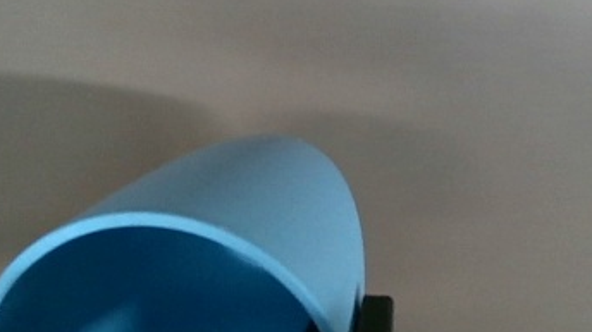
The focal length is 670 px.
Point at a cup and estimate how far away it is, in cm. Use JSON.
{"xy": [183, 325], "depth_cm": 18.7}
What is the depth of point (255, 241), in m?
0.13
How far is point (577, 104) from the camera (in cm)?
33.4
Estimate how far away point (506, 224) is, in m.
0.34
